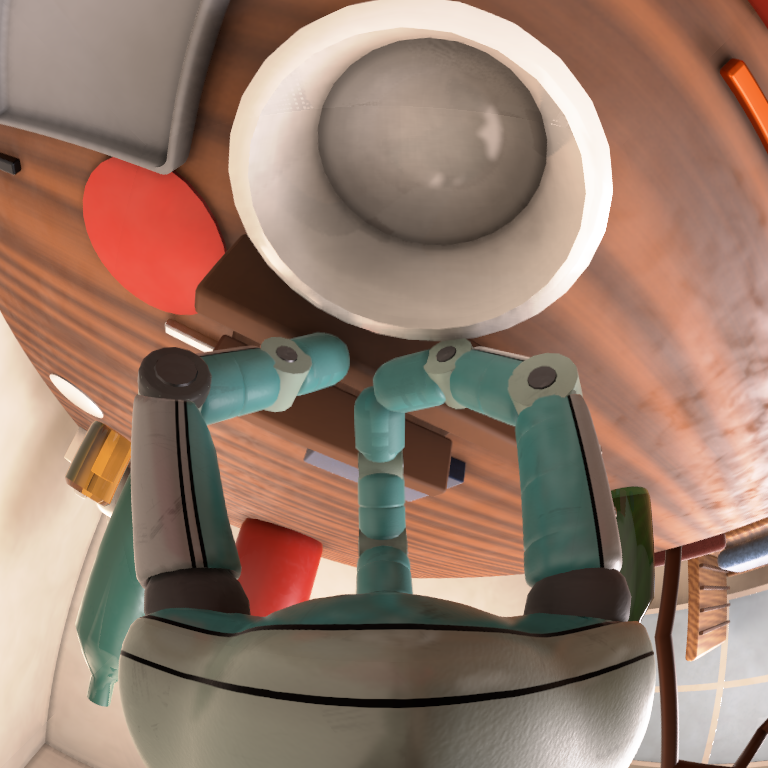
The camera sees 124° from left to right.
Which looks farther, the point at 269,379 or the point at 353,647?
the point at 269,379

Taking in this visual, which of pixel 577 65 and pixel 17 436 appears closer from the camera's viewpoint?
pixel 577 65

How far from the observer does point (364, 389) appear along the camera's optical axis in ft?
0.423

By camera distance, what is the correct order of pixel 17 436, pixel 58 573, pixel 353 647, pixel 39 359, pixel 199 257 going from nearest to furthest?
pixel 353 647, pixel 199 257, pixel 39 359, pixel 17 436, pixel 58 573

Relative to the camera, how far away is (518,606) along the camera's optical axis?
97.36 inches

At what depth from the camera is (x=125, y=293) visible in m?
0.206

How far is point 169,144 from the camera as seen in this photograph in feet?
0.332

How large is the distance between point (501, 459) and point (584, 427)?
232 mm

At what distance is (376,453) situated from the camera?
124mm

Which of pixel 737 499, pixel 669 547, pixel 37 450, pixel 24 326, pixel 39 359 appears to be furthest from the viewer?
pixel 37 450

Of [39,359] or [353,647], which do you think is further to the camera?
[39,359]

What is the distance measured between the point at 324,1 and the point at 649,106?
0.113 meters

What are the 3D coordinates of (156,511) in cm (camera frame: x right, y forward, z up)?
(-3.8, 4.8, -2.1)

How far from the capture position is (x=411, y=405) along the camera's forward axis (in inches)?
4.46

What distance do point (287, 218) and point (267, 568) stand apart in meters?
0.842

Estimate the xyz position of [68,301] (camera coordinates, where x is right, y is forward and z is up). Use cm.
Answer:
(-29.2, 22.9, 7.6)

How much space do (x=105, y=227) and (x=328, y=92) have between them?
16.3cm

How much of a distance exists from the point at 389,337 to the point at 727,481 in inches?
15.65

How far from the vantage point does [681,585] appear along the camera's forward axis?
215.9 centimetres

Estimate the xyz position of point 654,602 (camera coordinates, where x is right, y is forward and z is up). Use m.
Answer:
(2.711, 2.326, -2.190)

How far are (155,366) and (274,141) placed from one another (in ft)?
0.213

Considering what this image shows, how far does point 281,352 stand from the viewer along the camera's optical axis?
0.097m

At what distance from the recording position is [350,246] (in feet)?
0.388
